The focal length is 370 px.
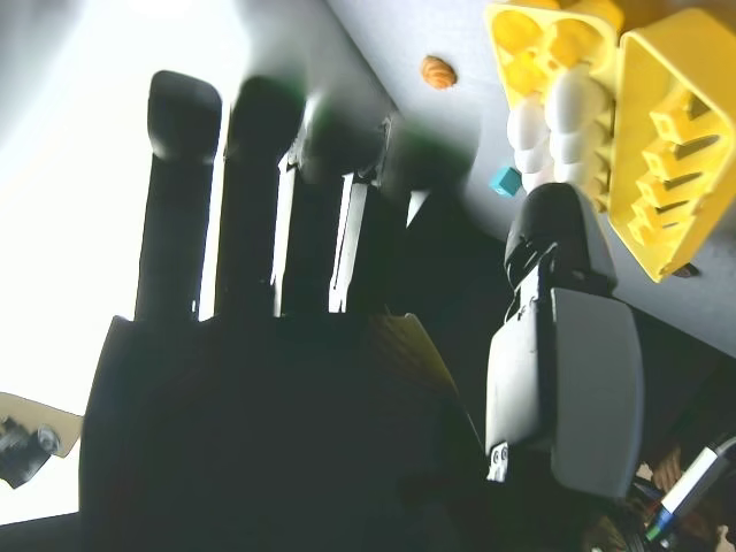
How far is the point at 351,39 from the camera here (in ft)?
1.467

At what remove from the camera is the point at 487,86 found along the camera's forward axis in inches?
14.63

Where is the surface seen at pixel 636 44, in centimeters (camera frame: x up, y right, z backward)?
(13.9, 15.2, -20.0)

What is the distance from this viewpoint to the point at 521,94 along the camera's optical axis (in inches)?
12.00

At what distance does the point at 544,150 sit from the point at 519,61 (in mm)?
78

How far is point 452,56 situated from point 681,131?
0.768 ft

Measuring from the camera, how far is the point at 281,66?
41.7 centimetres

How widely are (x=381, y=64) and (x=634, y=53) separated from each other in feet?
1.059

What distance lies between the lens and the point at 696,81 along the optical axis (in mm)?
182

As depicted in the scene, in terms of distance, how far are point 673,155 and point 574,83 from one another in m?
0.083

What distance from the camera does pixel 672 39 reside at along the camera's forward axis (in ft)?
0.617

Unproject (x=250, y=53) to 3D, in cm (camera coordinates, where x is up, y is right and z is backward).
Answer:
(26.4, -13.8, -40.3)

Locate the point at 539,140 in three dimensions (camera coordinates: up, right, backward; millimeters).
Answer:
(124, 144, -306)

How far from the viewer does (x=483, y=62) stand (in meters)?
0.342

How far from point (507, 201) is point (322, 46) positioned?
1.179 ft

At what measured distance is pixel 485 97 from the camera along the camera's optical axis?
38.8cm

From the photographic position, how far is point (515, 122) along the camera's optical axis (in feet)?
1.006
